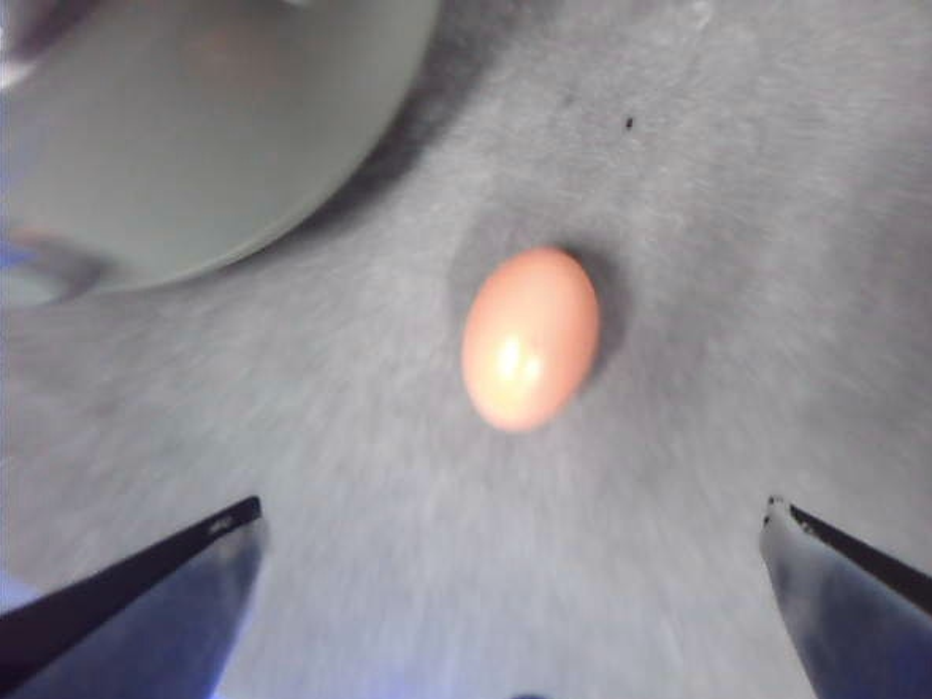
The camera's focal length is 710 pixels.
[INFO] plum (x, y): Not in frame
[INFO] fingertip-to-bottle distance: Bottle not visible
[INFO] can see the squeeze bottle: NO
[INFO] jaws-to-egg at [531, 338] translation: 0 cm right, 0 cm up, 10 cm forward
